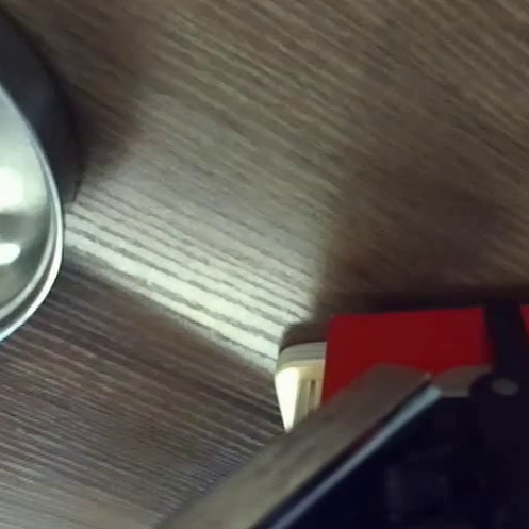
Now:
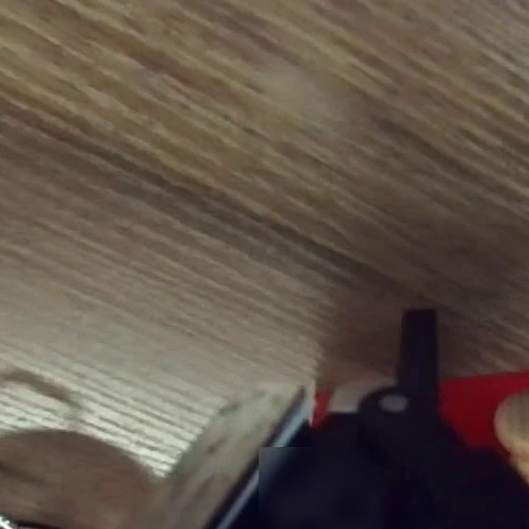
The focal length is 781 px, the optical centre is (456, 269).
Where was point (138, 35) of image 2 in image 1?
out of view
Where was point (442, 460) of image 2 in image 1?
on the gripper
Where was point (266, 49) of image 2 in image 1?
out of view
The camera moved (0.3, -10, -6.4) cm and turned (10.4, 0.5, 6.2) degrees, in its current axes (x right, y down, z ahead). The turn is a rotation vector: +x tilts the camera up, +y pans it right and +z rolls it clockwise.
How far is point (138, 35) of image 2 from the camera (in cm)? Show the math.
Match in image 1: out of view, so can't triangulate
Depth by eye ≈ 18.4 cm
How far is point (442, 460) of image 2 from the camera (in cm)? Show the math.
Match in image 1: it moves with the camera, so can't triangulate
Depth by eye ≈ 9.8 cm
